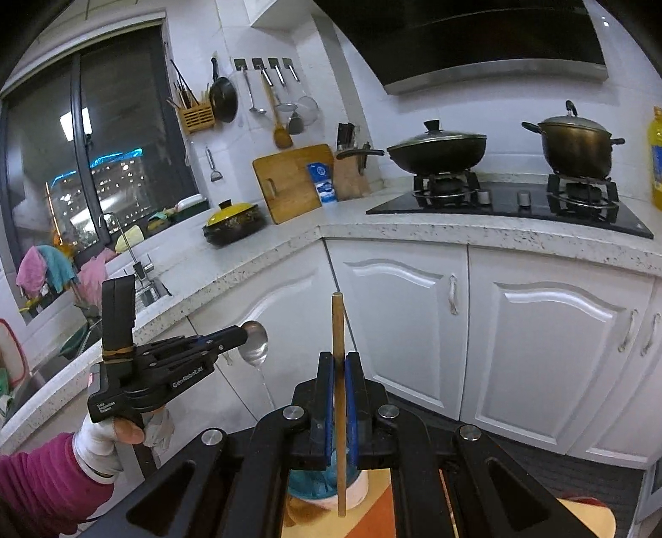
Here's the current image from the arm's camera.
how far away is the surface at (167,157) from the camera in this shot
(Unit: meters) Around 1.018 m.
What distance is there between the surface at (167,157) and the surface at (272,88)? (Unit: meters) Around 0.594 m.
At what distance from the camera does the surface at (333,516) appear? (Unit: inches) Around 9.9 in.
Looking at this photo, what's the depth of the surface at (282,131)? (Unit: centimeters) Around 98.7 cm.
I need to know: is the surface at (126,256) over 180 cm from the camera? No.
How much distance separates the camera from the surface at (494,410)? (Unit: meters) Around 0.602 m.
